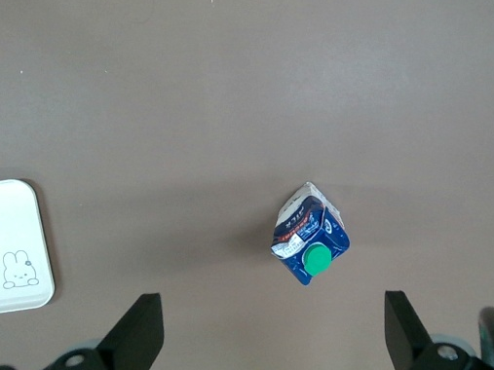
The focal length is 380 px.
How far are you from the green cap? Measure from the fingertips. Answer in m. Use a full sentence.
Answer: Measured at the fingertips, my distance to the green cap is 0.272 m.
